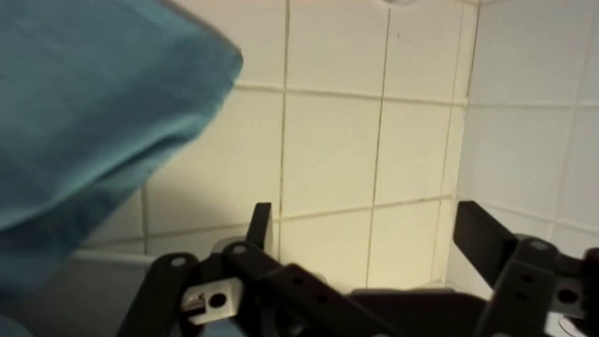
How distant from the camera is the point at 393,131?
370mm

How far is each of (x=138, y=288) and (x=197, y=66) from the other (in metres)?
0.17

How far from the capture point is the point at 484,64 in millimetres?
404

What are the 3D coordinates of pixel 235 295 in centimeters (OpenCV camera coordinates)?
(-2.1, 4.0, 11.0)

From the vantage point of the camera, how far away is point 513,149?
38.1 cm

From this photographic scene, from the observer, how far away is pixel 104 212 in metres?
0.23

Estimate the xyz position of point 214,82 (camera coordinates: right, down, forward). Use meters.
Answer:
(-0.062, -0.063, 0.244)

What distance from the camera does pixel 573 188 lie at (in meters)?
0.33

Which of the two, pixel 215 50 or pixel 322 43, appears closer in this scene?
pixel 215 50

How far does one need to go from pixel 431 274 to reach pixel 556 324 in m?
0.14

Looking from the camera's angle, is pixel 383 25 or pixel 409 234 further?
pixel 409 234

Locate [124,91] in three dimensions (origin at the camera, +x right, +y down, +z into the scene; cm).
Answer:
(-11.3, -5.0, 21.9)

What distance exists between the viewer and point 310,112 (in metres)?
0.31

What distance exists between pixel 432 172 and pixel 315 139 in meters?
0.18

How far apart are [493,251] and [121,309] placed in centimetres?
25.0

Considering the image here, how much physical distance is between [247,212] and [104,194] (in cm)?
10.9

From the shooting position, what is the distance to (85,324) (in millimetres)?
243

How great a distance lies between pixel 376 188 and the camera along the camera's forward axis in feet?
1.22

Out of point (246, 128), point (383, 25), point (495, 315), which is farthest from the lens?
point (383, 25)

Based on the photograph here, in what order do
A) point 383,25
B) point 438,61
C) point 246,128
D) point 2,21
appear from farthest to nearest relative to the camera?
point 438,61, point 383,25, point 246,128, point 2,21

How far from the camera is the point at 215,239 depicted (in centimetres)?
28.4

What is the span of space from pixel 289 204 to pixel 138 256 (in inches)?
5.12

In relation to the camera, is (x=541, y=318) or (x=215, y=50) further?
(x=215, y=50)
